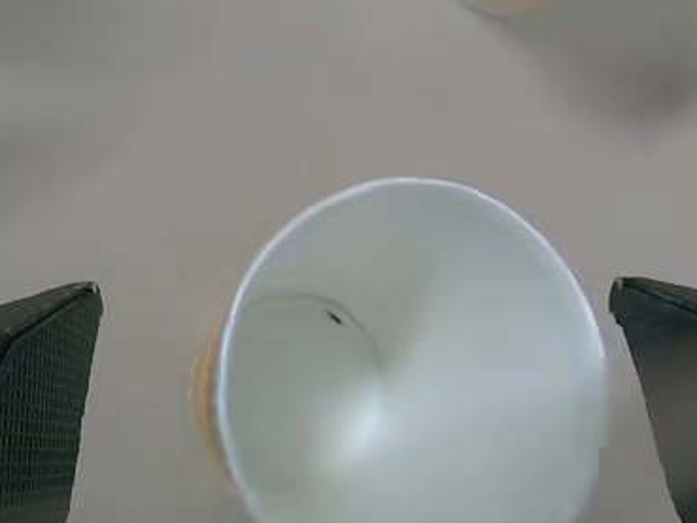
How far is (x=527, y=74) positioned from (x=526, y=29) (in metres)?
0.017

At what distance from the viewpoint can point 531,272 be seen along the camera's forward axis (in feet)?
0.482

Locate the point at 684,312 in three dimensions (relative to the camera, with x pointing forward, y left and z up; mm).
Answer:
(89, -39, -6)

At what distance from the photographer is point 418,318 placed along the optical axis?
19.2cm

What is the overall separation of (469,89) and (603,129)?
0.177ft

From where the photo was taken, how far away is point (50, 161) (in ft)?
0.642

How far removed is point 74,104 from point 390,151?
0.097 meters

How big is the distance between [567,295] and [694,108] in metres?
0.180

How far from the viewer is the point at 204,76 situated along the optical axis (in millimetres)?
217

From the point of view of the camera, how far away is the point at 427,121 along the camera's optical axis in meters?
0.246

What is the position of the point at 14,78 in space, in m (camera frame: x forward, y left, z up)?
(0.196, 0.091, 0.050)

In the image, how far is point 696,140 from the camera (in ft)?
0.939

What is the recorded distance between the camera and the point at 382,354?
0.214 meters

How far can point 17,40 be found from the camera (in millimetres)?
198

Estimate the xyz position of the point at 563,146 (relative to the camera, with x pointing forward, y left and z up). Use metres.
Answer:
(0.264, -0.074, 0.040)

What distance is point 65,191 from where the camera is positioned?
0.643ft

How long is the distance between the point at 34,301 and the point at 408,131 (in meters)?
0.170

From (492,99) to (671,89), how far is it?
0.255 feet
